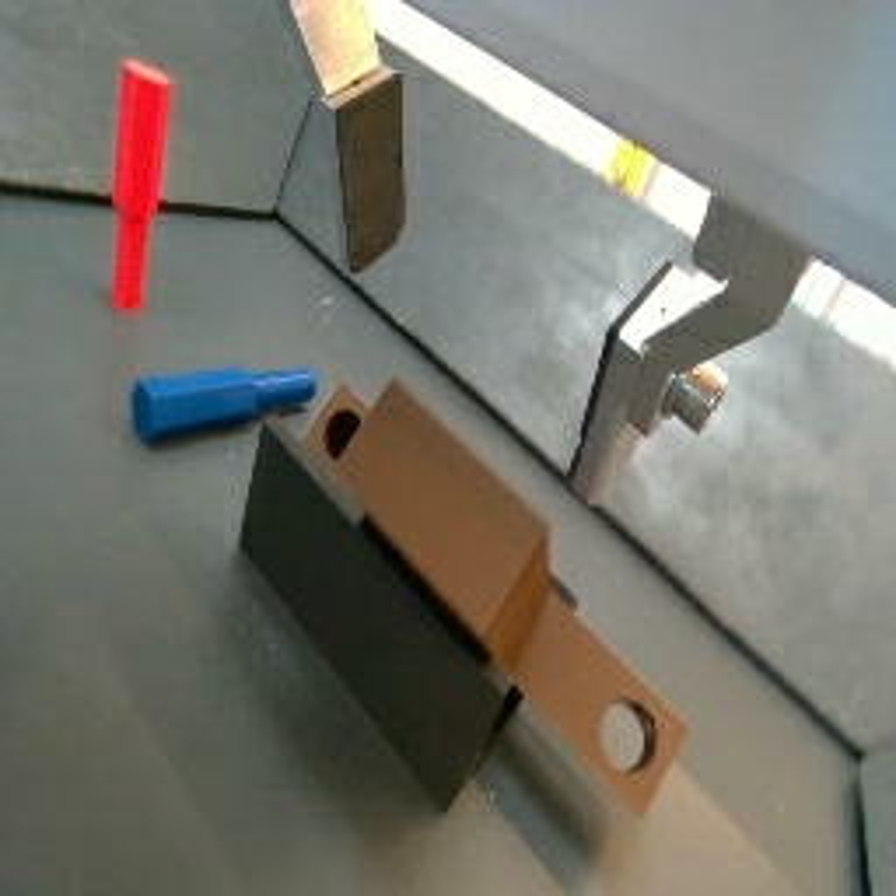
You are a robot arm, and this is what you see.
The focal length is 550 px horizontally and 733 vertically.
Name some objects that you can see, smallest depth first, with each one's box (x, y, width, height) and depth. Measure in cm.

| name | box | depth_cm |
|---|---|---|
| brown bracket | [304, 382, 382, 430] | 15.2 |
| blue plastic peg | [133, 368, 185, 76] | 25.0 |
| red plastic peg | [112, 60, 60, 252] | 27.6 |

